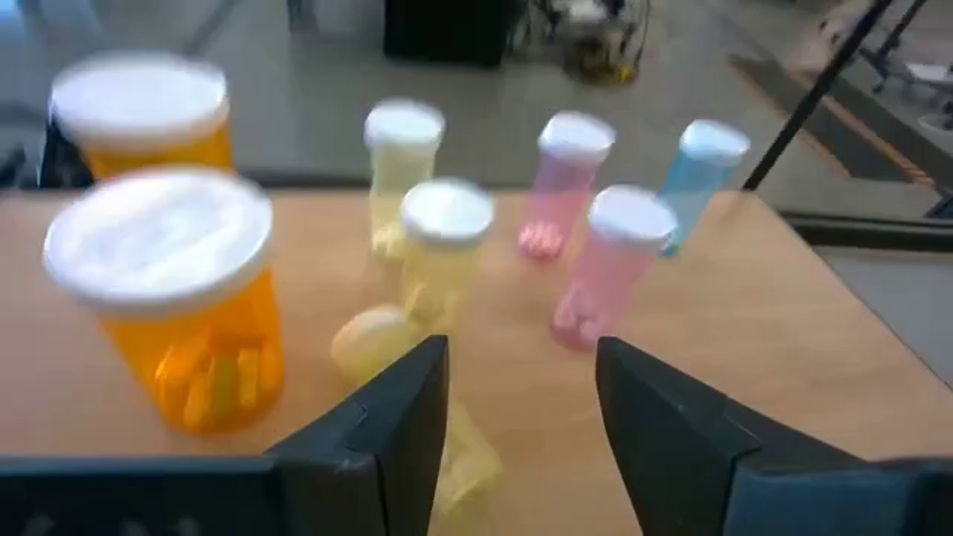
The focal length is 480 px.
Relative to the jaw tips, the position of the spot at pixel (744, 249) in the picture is higher.
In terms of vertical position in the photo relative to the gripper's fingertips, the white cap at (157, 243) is further up.
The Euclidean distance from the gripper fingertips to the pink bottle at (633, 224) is 75 millimeters.
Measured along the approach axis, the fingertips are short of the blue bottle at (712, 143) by 129 millimeters.
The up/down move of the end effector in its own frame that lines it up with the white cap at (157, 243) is 23 millimeters up.
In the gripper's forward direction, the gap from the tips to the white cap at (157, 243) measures 12 millimeters.
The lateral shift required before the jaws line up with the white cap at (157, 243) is 87 millimeters to the left.
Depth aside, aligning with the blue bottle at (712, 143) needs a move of 95 millimeters to the right and 36 millimeters up.
